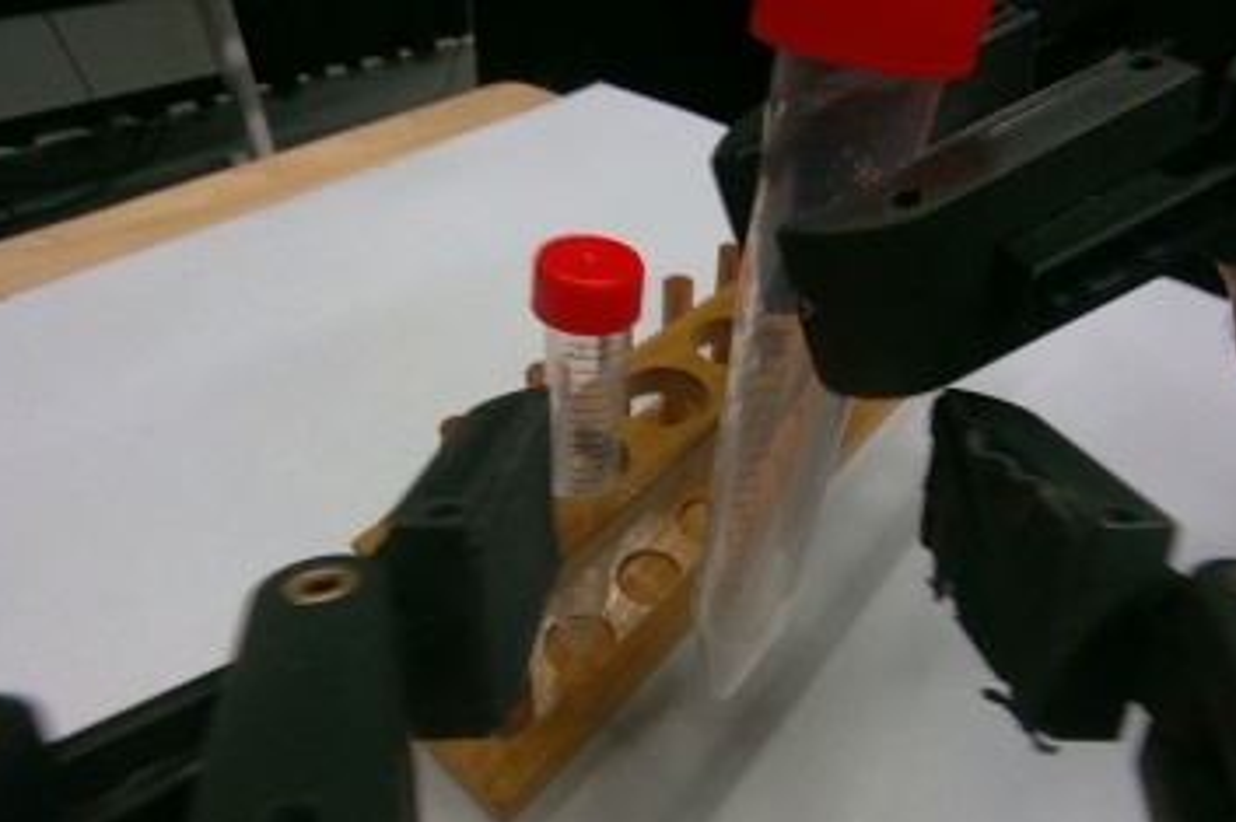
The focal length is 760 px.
Query: Suppose the image is rotated so its right edge becomes the top edge. Would the red cap @ 586,267 be below or above the red-capped graduated tube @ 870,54? Format: JSON
Result: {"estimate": "below"}
Query: If a detector's box for the red-capped graduated tube landed squarely on the red cap @ 586,267, is the box displaced to the left or right of where it belongs? Format: JSON
Result: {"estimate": "left"}
